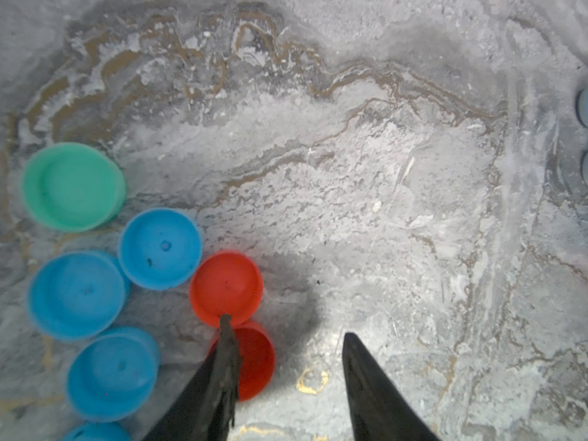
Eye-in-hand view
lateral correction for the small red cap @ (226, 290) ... Left
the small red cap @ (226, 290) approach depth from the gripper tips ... 0.009 meters
